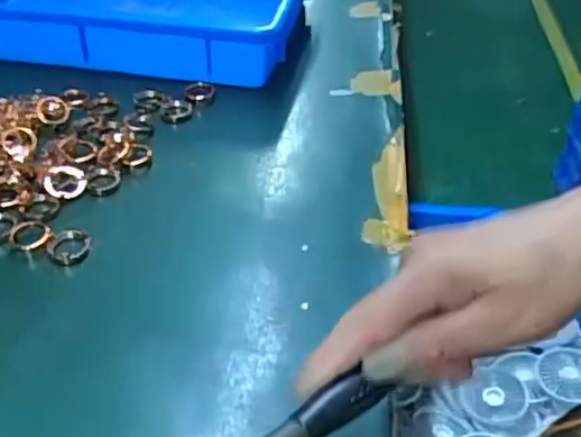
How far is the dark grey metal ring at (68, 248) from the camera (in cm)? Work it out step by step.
Edge pixels: (46, 247), (91, 247)
Physical span ≈ 3.0 cm
Span in pixels = 91 − 46 = 45 px
Focal length ≈ 660 px
Depth = focal length × physical span ÷ span in pixels = 660 × 3.0 ÷ 45 = 44.0 cm
